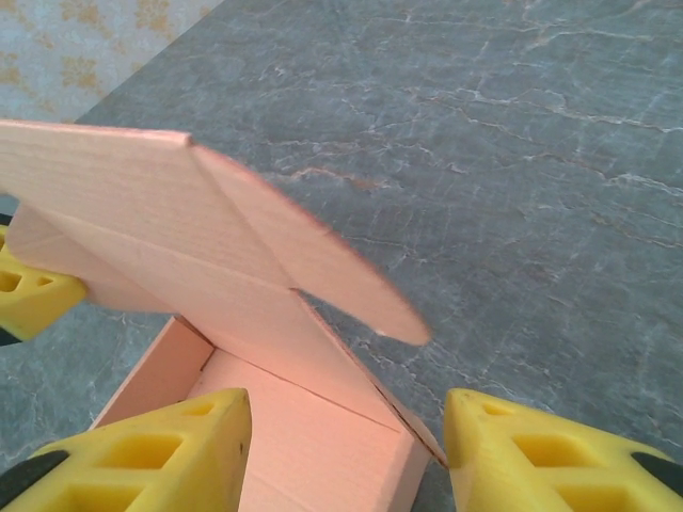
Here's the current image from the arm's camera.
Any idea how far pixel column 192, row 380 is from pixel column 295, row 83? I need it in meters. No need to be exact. I get 0.29m.
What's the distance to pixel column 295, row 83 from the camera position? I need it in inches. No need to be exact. 16in from the camera.
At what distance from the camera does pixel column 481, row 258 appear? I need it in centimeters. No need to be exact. Its depth is about 23cm.
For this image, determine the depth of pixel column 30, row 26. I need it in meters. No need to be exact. 0.56m from the camera.
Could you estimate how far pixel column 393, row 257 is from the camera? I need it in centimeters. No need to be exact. Maybe 25cm.
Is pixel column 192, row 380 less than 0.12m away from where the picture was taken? no
